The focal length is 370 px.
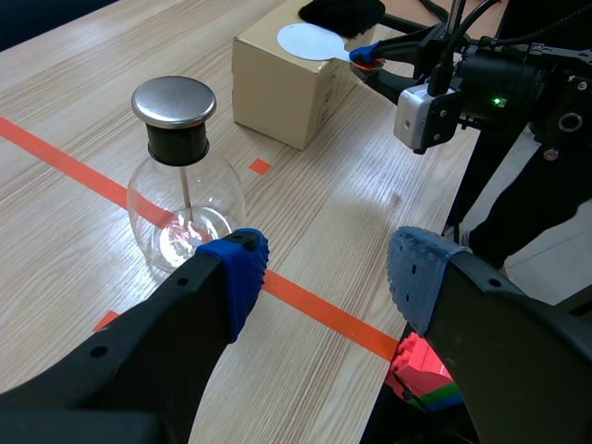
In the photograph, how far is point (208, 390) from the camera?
0.264m

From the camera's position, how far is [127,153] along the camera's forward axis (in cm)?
38.7

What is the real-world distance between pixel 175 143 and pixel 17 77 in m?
0.364

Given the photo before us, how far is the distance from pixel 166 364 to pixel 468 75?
1.045 ft

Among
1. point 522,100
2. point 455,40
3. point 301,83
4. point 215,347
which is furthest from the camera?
point 301,83

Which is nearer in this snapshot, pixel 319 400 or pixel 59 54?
pixel 319 400

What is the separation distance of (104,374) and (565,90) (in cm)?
36.2

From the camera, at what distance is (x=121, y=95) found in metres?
0.439

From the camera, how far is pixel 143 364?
76 millimetres

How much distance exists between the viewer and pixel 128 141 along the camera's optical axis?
0.397 m

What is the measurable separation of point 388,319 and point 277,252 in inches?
4.56

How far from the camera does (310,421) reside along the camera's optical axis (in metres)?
0.262

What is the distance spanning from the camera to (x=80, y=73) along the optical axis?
1.487ft

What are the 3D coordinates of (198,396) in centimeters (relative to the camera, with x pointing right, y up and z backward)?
(-2.9, -4.8, -10.5)

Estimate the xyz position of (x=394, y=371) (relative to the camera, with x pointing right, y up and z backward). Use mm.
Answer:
(75, -112, -286)

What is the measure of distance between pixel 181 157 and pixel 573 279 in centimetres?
157.1

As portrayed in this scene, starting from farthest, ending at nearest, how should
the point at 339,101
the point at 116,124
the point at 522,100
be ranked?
the point at 339,101 → the point at 116,124 → the point at 522,100

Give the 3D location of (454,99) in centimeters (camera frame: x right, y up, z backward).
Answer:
(12.1, 10.2, -28.1)

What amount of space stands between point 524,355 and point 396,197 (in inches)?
12.96

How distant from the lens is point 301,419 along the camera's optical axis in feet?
0.857

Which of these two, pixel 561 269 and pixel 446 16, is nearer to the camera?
pixel 446 16

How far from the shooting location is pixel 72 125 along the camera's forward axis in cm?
40.1

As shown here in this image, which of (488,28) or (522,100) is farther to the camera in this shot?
(488,28)
